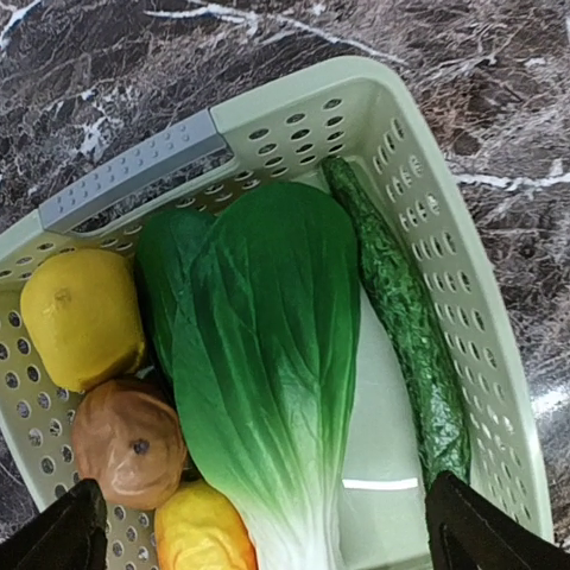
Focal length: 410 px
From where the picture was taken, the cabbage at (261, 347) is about 6.0 in away.
